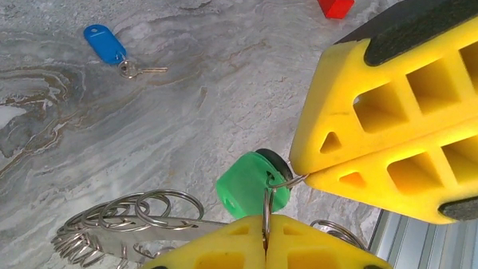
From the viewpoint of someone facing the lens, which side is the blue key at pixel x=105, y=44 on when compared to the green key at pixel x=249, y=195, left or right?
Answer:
right
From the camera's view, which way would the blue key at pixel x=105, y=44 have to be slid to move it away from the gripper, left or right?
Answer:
left
